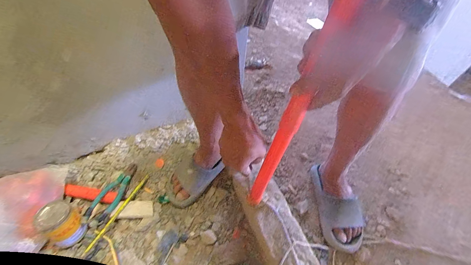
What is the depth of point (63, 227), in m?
0.586
